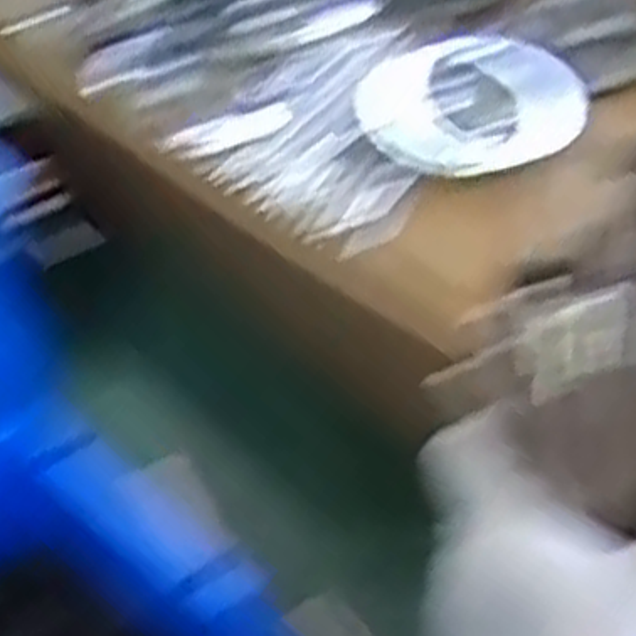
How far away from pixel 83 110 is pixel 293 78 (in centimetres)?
11.6

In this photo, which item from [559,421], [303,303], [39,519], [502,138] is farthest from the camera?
[502,138]

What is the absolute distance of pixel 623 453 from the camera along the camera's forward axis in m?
0.340

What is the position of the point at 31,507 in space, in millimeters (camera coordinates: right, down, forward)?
(-96, 63, 416)

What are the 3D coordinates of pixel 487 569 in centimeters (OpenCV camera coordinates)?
(4.8, 7.1, 35.2)

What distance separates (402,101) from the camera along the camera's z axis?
0.571 meters

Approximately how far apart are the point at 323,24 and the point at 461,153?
0.105 metres

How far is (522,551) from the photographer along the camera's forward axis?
0.346 m

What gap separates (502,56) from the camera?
0.585 meters

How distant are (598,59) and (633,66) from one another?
0.019 m

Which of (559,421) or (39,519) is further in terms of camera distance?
(39,519)

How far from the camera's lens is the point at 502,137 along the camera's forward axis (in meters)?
0.561

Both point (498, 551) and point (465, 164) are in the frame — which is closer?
point (498, 551)

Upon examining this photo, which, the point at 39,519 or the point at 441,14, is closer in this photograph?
the point at 39,519

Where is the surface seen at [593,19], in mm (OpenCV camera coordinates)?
(129, -138, 610)

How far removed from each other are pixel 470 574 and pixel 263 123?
280mm

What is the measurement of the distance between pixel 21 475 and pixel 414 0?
1.085ft

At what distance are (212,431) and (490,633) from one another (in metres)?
0.227

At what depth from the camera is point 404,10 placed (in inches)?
25.18

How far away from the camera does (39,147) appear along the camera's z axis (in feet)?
1.818

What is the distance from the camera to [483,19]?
653mm

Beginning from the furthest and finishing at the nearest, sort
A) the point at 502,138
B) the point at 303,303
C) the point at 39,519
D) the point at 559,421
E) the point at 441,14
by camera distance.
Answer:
the point at 441,14, the point at 502,138, the point at 303,303, the point at 39,519, the point at 559,421

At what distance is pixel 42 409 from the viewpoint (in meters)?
0.436
